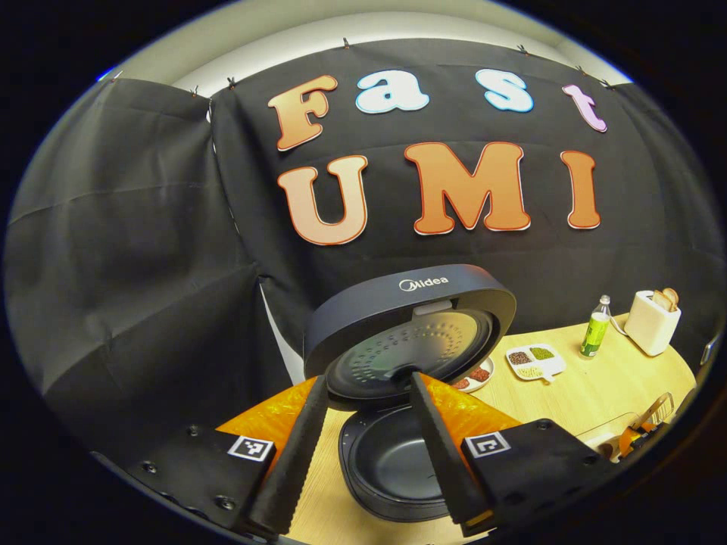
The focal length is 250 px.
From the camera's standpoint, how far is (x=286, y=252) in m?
0.930

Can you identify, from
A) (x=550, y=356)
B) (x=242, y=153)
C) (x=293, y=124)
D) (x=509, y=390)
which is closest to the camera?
(x=509, y=390)

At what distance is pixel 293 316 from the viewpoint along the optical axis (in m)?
1.011

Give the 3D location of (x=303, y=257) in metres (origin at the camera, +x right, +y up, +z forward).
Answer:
(-0.227, 0.063, 0.889)

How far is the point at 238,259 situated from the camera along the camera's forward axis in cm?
86.2

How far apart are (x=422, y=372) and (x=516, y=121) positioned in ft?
2.611

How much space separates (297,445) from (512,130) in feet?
2.766

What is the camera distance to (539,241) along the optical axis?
0.580 metres

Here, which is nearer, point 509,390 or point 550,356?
point 509,390

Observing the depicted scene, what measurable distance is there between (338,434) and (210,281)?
65.0cm

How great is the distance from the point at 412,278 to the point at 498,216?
566mm

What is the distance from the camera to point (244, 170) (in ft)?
2.734

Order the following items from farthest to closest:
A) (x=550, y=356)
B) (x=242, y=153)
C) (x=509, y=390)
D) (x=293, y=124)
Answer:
(x=242, y=153) > (x=293, y=124) > (x=550, y=356) > (x=509, y=390)

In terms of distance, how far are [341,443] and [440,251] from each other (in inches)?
23.67

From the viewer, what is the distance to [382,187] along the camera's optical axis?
0.675 m

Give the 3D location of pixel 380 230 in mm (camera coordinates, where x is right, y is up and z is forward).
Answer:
(52, 145, 721)

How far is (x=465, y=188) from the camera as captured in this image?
59.4 cm

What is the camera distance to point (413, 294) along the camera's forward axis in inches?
6.75

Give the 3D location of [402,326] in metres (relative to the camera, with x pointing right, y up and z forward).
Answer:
(0.036, -0.056, 0.214)

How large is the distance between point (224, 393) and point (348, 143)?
3.433ft

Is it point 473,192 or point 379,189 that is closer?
point 473,192

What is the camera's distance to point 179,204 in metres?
0.600

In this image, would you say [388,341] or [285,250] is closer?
[388,341]
